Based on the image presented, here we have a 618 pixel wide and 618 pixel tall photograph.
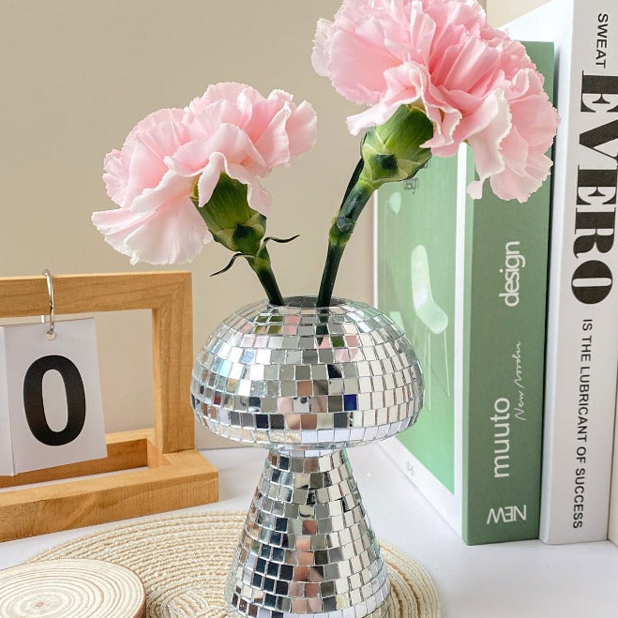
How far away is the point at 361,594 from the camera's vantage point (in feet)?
1.57

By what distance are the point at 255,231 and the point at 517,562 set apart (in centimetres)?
34

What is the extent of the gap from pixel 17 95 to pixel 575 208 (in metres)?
0.55

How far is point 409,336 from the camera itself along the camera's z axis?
741 millimetres

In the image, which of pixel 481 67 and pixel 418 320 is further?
pixel 418 320

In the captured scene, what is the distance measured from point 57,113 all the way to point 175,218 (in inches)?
15.1

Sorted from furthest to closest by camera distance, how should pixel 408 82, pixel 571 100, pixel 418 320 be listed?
pixel 418 320
pixel 571 100
pixel 408 82

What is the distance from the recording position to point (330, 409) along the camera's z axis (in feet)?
1.47

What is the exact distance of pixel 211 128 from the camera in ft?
1.42

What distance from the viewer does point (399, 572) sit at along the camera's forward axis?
0.57 metres

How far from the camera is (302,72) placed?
0.82 m

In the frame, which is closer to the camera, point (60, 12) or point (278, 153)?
point (278, 153)

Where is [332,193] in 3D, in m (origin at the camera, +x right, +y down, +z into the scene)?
(0.03, -0.13, 0.86)

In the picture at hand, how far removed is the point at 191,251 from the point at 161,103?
381 mm

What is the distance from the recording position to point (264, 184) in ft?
2.78

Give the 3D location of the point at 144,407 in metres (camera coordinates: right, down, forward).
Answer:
(-0.18, 0.11, 0.85)

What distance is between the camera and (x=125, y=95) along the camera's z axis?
0.79 meters

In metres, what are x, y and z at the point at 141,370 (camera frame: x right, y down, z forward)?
(-0.19, 0.07, 0.84)

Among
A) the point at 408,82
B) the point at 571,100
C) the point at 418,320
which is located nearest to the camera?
the point at 408,82

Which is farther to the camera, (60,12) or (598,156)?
(60,12)

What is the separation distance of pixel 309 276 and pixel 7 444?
37cm

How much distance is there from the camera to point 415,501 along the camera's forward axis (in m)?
0.71

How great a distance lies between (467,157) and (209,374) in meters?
0.27
